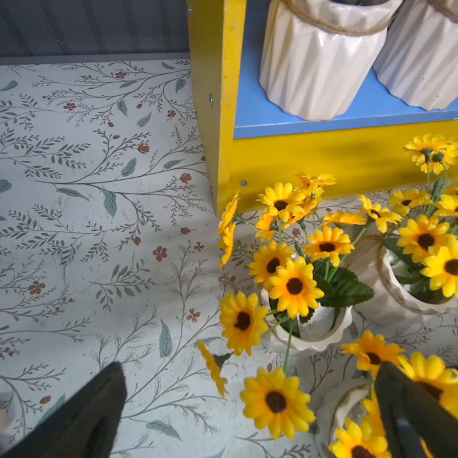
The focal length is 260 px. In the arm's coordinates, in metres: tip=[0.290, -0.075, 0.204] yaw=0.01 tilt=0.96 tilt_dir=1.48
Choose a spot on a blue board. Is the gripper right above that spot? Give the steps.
Blue board: at (377, 108)
Going straight down, the gripper lands at: (223, 373)
Offset right in the picture ≈ 0.129 m
Offset up in the picture ≈ 0.208 m
Picture right, in the arm's axes = (cos(yaw), sin(yaw)) = (cos(0.01), sin(0.01)) = (1.000, 0.010)
Picture up, in the arm's axes = (-sin(yaw), cos(yaw)) = (-0.010, 1.000)
Move = offset right × picture right + offset up × picture up = 0.129 × (1.000, 0.010) + 0.208 × (-0.010, 1.000) = (0.127, 0.209) m
Goal = tip + move = (0.290, -0.075) + (0.127, 0.209) = (0.417, 0.134) m
Distance to move = √(0.127² + 0.209²) = 0.245 m
Lined up (within 0.02 m)? 0.245 ≥ 0.02, so no
